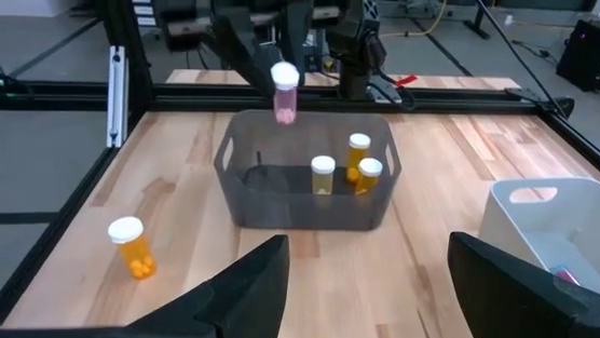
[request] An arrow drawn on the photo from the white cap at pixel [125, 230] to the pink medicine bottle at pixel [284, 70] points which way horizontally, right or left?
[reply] Right.
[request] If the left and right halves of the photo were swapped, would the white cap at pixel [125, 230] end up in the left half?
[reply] No.
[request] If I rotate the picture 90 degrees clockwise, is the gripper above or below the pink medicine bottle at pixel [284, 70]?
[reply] Below.
